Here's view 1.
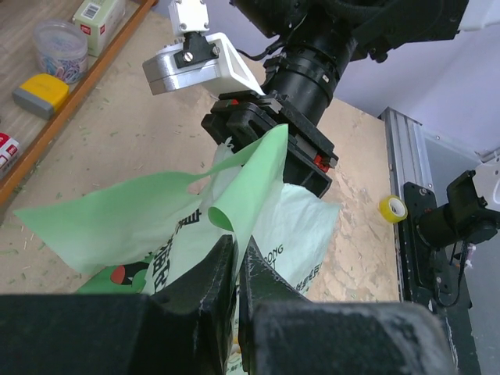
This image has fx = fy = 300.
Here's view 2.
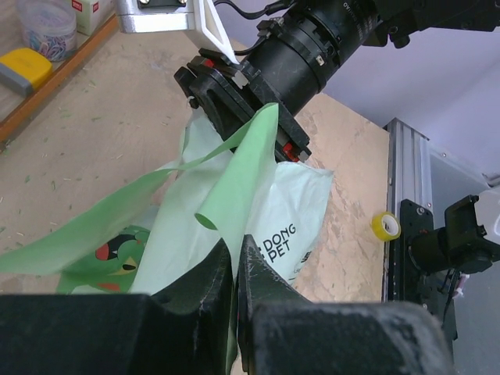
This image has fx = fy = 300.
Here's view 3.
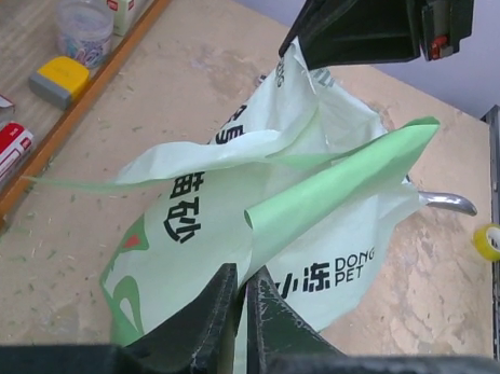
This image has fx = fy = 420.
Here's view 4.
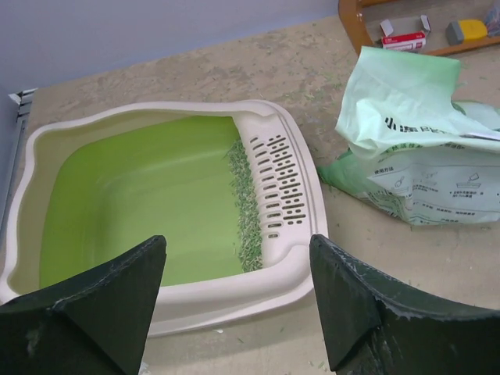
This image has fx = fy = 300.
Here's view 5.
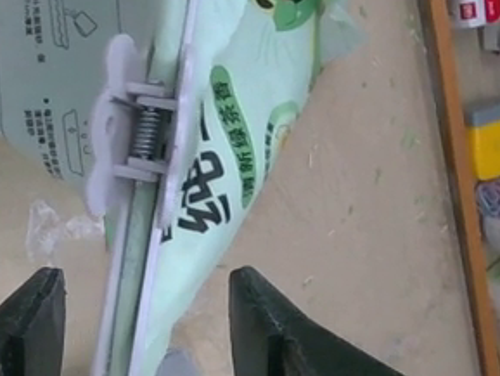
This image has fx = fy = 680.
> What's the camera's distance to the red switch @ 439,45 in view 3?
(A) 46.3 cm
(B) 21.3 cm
(B)
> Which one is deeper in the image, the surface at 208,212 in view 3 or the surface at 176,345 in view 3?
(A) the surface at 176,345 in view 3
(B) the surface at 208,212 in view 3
(B)
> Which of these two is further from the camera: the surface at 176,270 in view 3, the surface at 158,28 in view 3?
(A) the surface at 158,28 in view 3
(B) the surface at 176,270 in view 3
(A)
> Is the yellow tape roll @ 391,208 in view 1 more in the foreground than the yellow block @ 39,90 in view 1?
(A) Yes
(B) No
(B)
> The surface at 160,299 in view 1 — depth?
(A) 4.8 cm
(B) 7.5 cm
(B)
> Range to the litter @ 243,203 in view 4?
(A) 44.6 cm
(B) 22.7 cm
(A)
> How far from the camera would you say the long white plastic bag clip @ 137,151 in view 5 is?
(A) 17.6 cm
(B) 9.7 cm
(A)
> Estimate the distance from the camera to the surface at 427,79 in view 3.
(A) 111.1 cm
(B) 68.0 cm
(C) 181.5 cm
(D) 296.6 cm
(B)
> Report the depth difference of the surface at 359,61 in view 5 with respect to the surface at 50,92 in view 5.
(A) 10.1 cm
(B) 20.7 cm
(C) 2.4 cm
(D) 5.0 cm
(B)
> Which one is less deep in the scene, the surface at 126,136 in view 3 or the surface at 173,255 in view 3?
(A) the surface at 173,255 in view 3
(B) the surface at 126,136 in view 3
(A)
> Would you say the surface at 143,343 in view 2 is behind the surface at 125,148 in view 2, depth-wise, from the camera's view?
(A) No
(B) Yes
(A)
